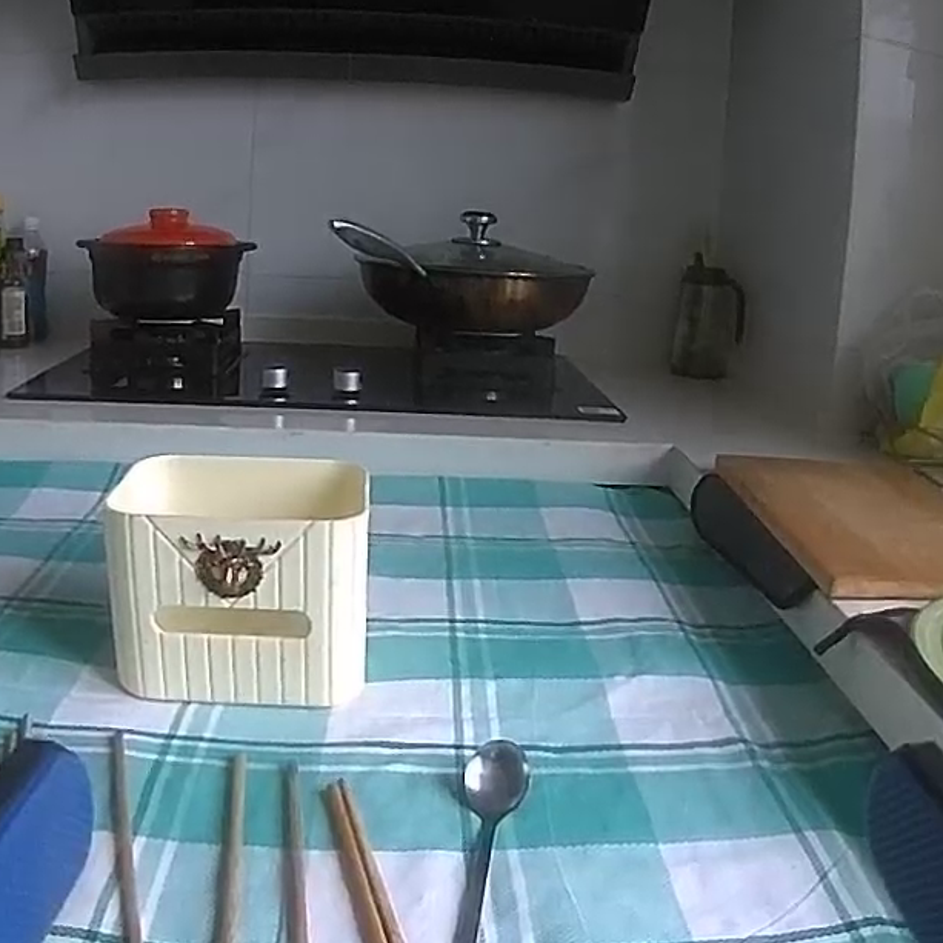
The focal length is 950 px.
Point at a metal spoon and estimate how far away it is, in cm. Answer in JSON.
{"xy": [494, 773], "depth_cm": 49.2}
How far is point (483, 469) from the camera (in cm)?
101.8
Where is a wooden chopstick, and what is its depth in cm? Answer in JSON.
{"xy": [340, 808], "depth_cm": 46.9}
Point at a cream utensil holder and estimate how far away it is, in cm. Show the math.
Position in the image: (239, 565)
Endpoints: (110, 578), (367, 582)
Apparent span = sqrt((367 - 110)**2 + (582 - 578)**2) = 257 px
True span ~ 15.7 cm
Distance = focal length * true span / apparent span = 950 * 15.7 / 257 = 58.0 cm
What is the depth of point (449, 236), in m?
1.512
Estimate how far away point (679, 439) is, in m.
1.052
